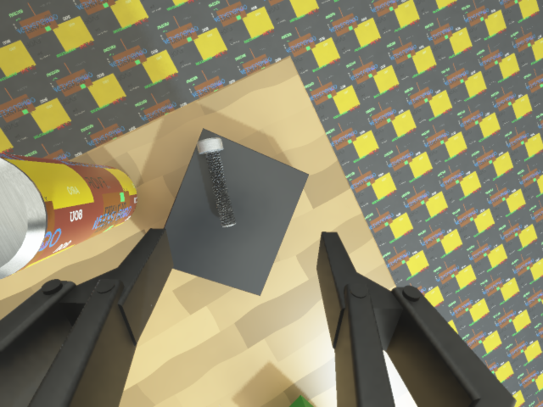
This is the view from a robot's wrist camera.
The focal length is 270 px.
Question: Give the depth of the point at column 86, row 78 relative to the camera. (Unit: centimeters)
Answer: 90.1cm.

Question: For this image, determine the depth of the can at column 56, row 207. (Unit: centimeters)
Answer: 11.7cm.

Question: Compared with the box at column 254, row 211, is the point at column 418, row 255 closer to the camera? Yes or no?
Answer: No.

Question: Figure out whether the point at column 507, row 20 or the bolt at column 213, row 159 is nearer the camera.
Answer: The bolt at column 213, row 159.

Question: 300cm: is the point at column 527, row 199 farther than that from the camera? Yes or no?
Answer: No.

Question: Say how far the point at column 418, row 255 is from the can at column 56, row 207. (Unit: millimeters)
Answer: 1353mm.

